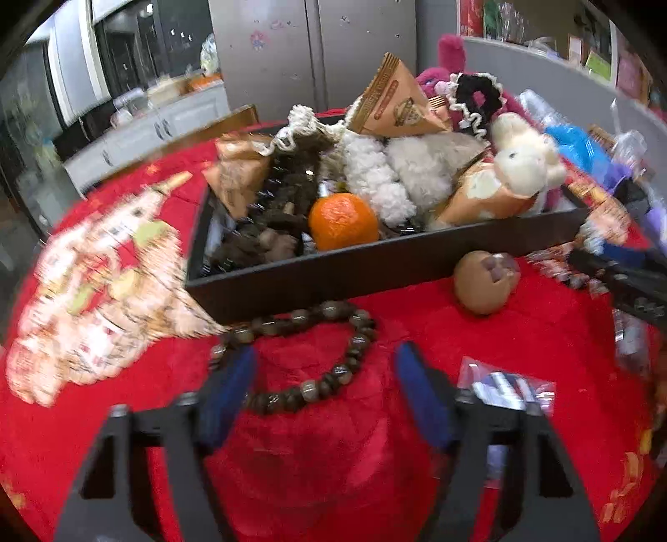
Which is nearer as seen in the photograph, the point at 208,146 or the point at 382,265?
the point at 382,265

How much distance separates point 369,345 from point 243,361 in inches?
2.34

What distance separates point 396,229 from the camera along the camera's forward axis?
0.448 feet

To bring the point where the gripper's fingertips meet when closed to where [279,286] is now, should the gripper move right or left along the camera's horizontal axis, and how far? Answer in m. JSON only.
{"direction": "left", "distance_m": 0.022}

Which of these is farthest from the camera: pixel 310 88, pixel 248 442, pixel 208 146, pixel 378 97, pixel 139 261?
pixel 310 88

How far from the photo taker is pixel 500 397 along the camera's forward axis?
0.305 ft

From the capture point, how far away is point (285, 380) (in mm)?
115

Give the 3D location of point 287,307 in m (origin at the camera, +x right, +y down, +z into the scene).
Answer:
(-0.021, 0.015, 0.132)

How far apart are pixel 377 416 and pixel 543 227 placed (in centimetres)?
16.3

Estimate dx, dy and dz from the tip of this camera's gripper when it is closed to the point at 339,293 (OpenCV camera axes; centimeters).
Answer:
(0.6, -2.7, 0.2)

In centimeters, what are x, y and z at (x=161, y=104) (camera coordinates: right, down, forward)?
(-102.7, -108.2, 106.0)

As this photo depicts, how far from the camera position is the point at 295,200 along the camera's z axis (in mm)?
148

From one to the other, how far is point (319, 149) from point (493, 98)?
144 mm

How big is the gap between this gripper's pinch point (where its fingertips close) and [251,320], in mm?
43

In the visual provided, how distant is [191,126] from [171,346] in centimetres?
159.8

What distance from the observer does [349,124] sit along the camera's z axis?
143mm

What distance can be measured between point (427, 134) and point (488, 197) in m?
0.055

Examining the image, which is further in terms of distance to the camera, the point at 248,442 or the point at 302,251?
the point at 302,251

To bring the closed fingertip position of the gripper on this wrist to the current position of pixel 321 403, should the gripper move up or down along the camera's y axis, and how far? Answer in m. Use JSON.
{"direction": "down", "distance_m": 0.022}

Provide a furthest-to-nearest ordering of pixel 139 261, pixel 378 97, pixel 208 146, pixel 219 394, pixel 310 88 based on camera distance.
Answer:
pixel 310 88 > pixel 208 146 > pixel 139 261 > pixel 378 97 > pixel 219 394

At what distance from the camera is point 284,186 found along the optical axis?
15.2 centimetres

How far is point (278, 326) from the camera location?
0.420ft

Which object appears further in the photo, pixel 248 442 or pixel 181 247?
pixel 181 247

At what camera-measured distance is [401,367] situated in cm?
10.2

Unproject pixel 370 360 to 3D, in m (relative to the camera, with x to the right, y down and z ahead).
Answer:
(0.021, 0.039, 0.118)

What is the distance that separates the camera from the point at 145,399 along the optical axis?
0.107 m

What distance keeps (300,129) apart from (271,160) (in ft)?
0.091
